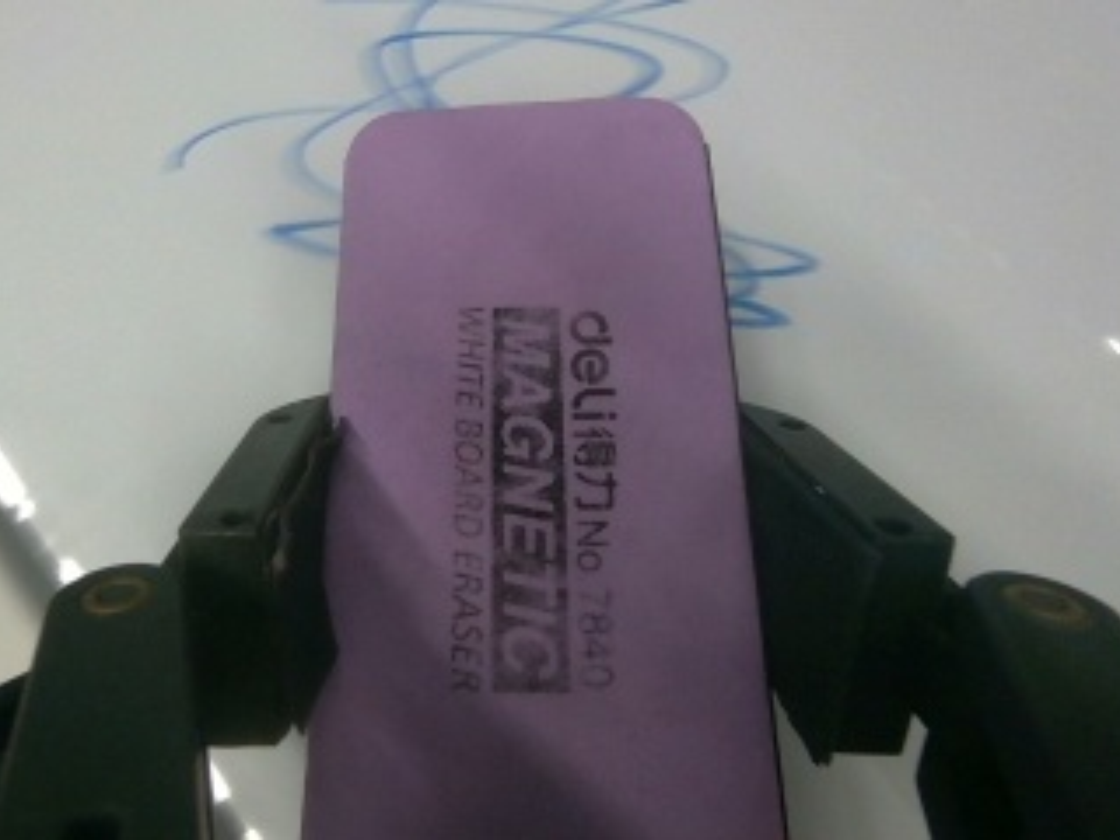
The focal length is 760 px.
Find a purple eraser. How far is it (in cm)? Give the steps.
Position in the image: (547, 705)
Endpoints: (337, 470), (740, 470)
Size in the image = 740 - 337 = 403 px
True size ≈ 4.3 cm
Distance from the camera = focal length · true size / size in the image = 760 · 4.3 / 403 = 8.1 cm
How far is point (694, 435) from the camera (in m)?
0.082
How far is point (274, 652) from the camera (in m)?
0.069
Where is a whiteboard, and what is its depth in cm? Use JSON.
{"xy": [57, 162], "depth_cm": 14.6}
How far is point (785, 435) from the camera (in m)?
0.082
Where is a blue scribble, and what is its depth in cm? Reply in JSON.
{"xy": [677, 68], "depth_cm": 14.5}
